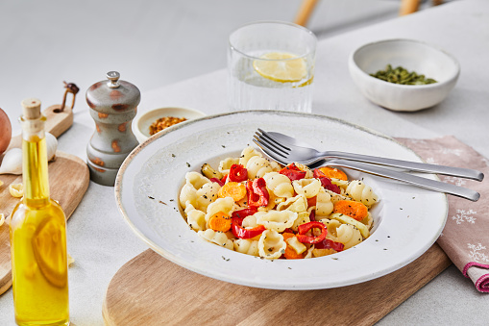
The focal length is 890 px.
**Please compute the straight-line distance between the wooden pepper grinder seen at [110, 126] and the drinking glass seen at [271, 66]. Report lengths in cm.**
17.8

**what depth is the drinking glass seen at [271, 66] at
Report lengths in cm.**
87.2

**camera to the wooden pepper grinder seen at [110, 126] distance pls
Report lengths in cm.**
78.7

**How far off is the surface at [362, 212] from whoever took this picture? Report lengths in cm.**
72.1

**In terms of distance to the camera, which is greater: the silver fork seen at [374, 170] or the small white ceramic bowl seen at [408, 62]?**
small white ceramic bowl

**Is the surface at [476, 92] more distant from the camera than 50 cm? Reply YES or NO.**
YES

